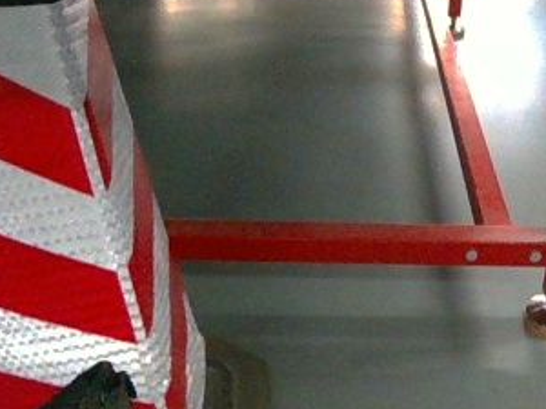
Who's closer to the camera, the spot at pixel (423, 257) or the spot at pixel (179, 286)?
the spot at pixel (179, 286)

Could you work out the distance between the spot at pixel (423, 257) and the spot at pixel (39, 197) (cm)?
51.5 cm

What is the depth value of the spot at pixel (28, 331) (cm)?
59.3 cm

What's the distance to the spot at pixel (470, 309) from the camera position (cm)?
101.4 cm

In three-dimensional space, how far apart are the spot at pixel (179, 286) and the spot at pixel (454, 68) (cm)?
90.5 cm

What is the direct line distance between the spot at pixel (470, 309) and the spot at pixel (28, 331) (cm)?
63.5 cm

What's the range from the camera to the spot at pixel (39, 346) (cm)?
59.9 cm

